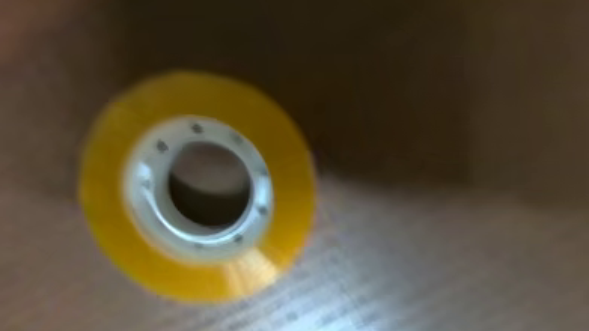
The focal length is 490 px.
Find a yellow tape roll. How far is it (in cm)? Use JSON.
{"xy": [196, 264], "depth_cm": 12.1}
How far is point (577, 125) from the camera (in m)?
0.132
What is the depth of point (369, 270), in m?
0.141
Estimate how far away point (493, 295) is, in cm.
14.4
